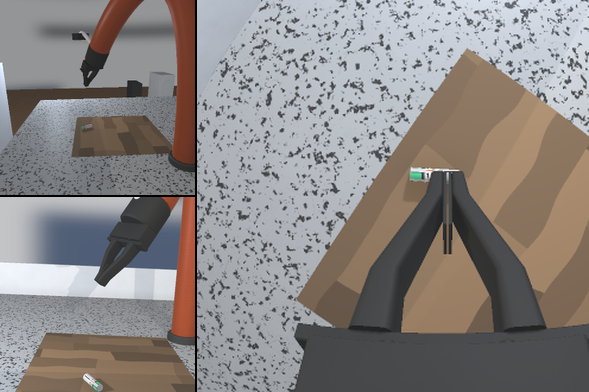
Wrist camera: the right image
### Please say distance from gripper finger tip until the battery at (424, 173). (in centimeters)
17.9 cm

